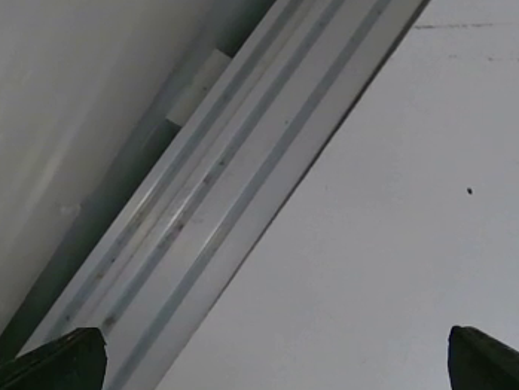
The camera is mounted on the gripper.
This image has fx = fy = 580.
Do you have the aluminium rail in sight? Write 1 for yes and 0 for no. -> 1
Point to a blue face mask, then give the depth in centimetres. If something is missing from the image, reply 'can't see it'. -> can't see it
